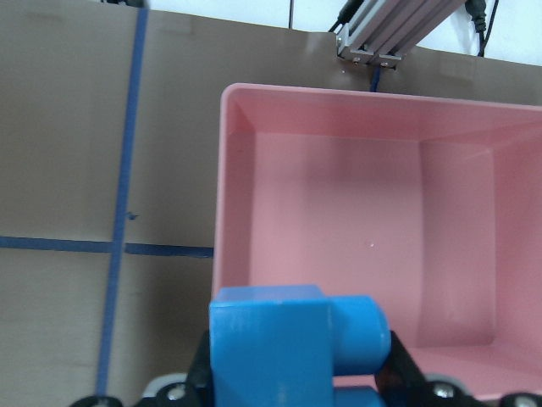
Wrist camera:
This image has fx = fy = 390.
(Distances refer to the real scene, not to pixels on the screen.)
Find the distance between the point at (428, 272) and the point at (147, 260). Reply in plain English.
As the crow flies, the point at (428, 272) to the point at (147, 260) is 29.1 centimeters.
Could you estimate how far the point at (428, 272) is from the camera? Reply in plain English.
The point at (428, 272) is at a depth of 42.1 centimeters.
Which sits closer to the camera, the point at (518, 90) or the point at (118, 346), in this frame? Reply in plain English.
In the comparison between the point at (518, 90) and the point at (118, 346), the closer to the camera is the point at (118, 346).
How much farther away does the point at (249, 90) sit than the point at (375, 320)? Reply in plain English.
The extra depth of the point at (249, 90) over the point at (375, 320) is 17.0 centimeters.
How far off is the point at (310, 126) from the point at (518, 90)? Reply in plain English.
Between the point at (518, 90) and the point at (310, 126), the distance is 27.1 centimeters.
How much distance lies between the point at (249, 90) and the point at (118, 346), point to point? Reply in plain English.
The 3D distance between the point at (249, 90) and the point at (118, 346) comes to 26.2 centimeters.
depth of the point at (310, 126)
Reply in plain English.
Measured from the camera, the point at (310, 126) is 38.4 centimeters away.
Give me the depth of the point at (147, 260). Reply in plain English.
In this image, the depth of the point at (147, 260) is roughly 37.6 centimeters.
